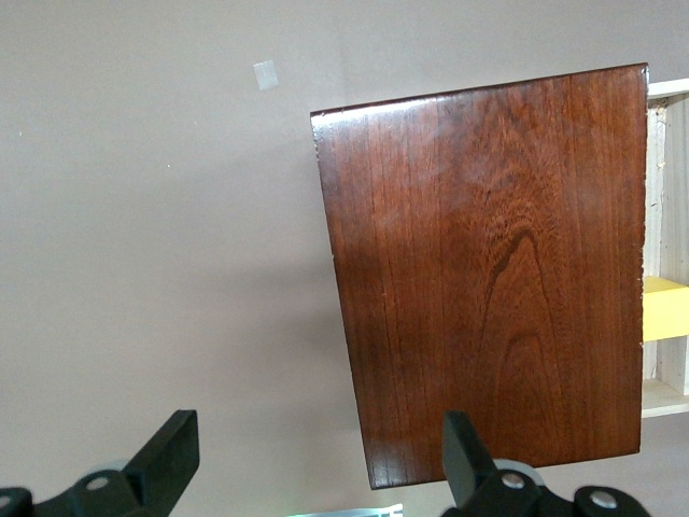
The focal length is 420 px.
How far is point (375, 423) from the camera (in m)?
0.376
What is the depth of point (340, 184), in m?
0.325
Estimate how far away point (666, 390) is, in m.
0.442
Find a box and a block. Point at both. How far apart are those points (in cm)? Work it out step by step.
Box: at (484, 259), depth ≈ 34.1 cm
Block: at (663, 310), depth ≈ 39.8 cm
Offset in the image plane ≈ 19.8 cm
Depth offset = 39.8 − 34.1 = 5.7 cm
Distance = √(offset in the image plane² + depth offset²) = √(19.8² + 5.7²) = 20.6 cm
